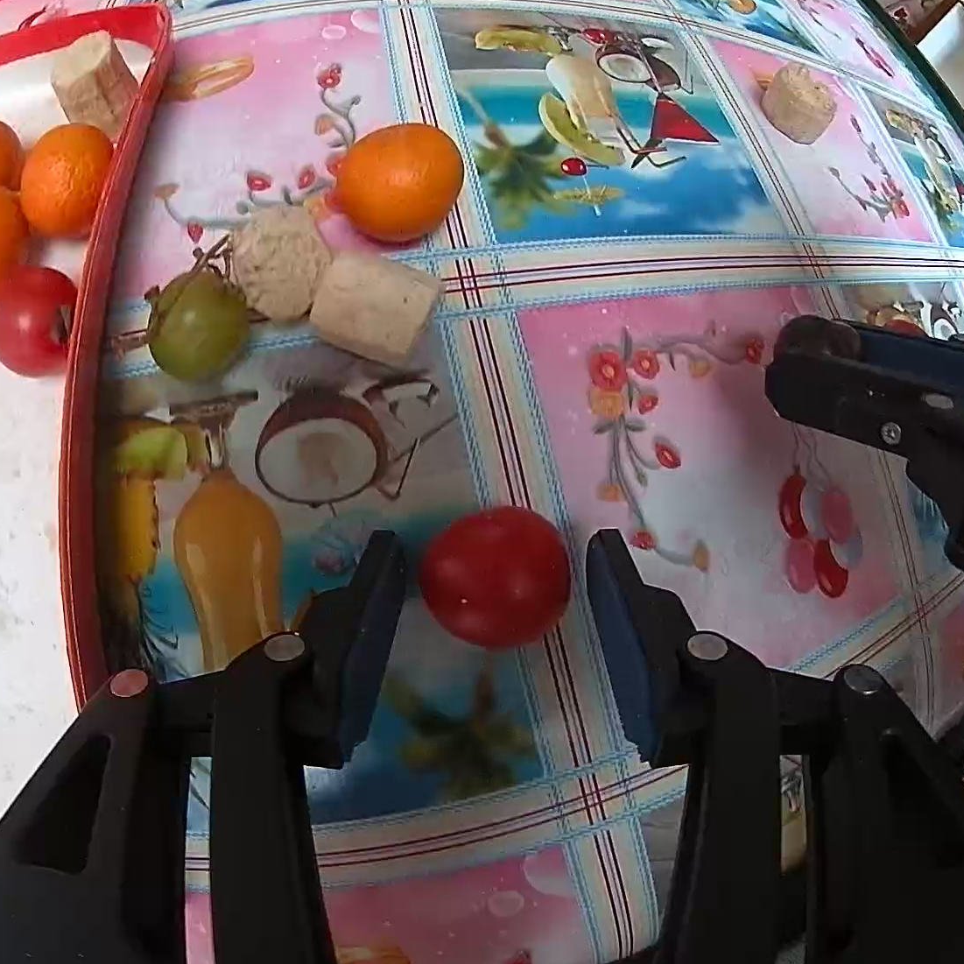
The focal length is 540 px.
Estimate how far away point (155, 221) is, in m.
0.138
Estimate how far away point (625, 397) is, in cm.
15.2
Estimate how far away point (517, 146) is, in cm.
17.1
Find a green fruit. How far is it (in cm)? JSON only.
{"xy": [197, 334], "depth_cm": 11.0}
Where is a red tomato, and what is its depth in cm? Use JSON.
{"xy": [494, 579], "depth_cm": 10.4}
